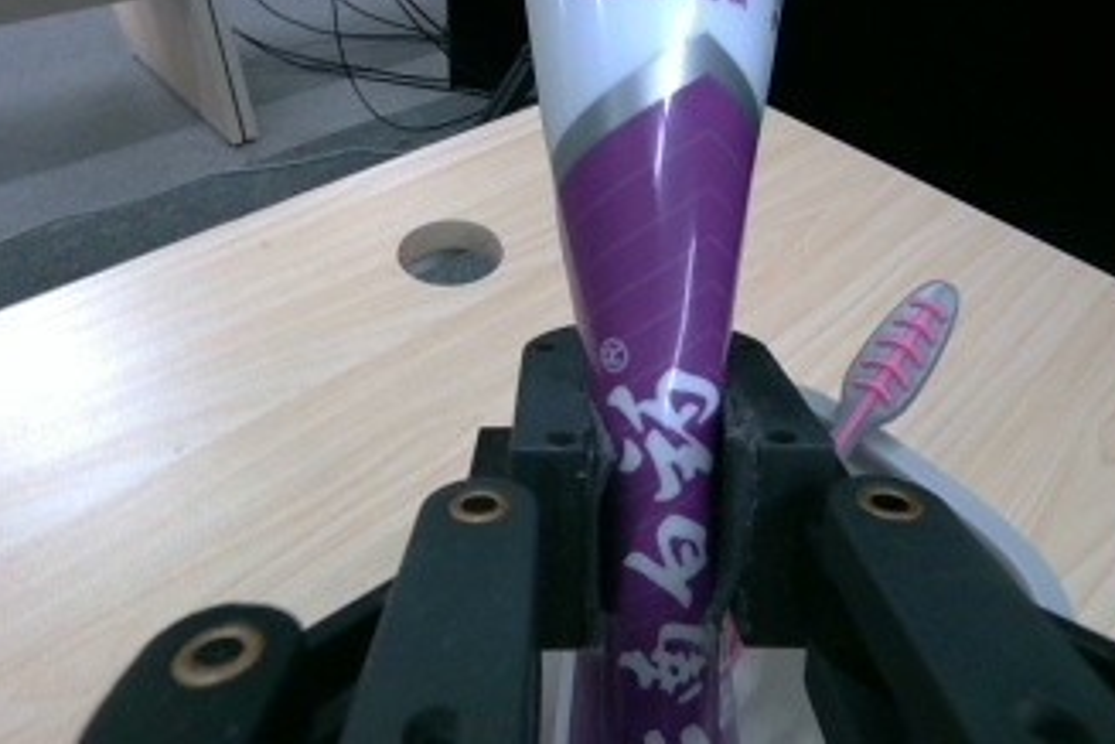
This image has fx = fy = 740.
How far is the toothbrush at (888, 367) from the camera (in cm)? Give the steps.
Physical size ~ 1.2 cm
Opposite edges: (861, 349), (917, 387)
Apparent size = sqrt((917 - 861)**2 + (387 - 349)**2) = 68 px
Distance from the camera = focal length * physical size / apparent size = 740 * 1.2 / 68 = 13.1 cm
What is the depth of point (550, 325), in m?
0.324
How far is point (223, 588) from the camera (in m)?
0.228
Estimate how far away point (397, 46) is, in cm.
188.8
